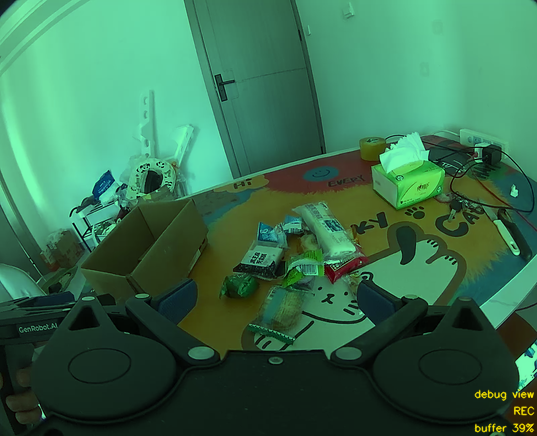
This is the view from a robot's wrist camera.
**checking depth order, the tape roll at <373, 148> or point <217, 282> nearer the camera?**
Point <217, 282>, by the look of it.

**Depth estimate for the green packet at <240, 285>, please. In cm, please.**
Its depth is about 33.3 cm.

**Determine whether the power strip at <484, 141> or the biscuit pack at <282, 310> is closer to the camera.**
The biscuit pack is nearer the lens.

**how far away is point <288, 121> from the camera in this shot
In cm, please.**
Point <288, 121> sits about 201.5 cm away.

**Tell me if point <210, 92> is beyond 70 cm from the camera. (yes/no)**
yes

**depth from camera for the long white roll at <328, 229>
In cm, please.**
That's 35.5 cm.

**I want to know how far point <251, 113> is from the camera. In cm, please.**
191.2 cm.

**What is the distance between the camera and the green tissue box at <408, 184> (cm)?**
It's about 41.1 cm away.

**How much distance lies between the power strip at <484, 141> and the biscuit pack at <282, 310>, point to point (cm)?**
Close to 73.3 cm.

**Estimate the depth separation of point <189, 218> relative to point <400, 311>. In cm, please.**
Close to 34.4 cm.

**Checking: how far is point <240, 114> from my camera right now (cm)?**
About 189.8 cm from the camera.

